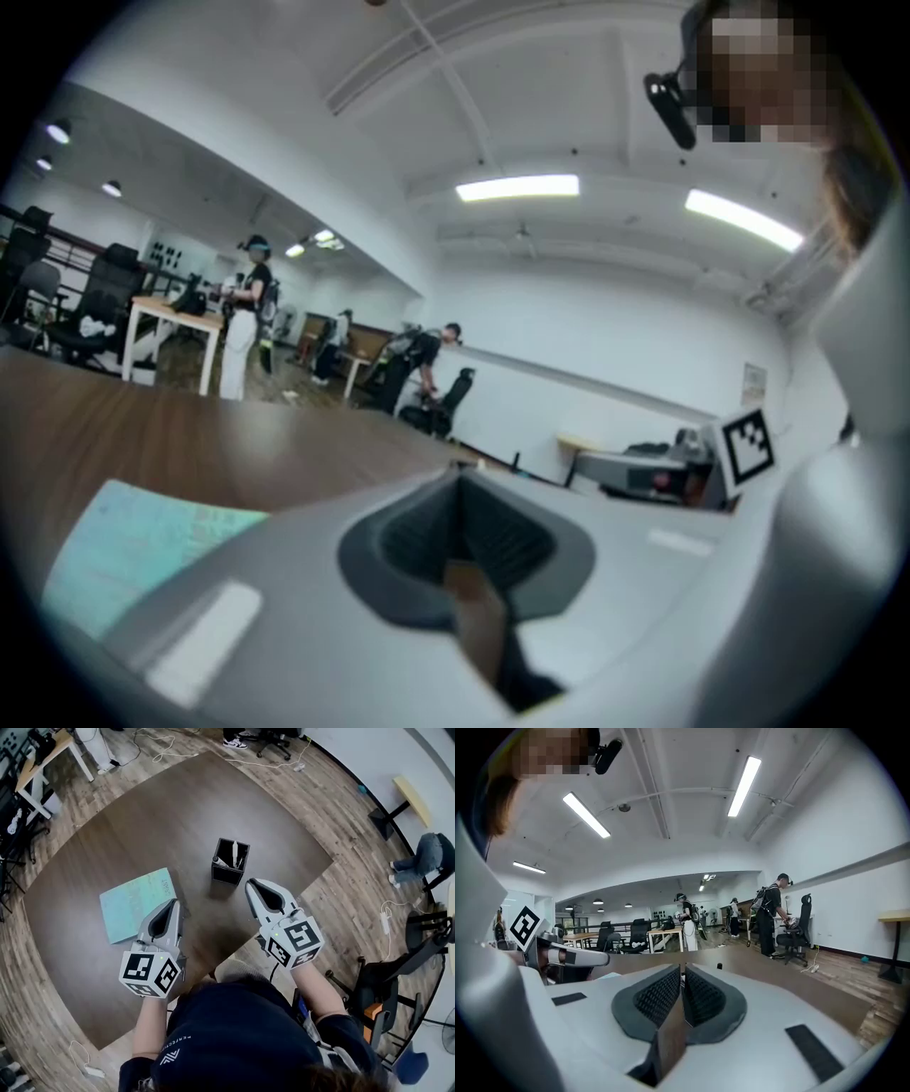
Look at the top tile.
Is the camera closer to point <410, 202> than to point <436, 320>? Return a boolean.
true
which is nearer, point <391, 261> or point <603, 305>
point <603, 305>
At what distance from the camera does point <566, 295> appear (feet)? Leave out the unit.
8.9
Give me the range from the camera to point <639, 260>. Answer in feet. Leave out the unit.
7.1
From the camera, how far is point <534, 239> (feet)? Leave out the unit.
8.5
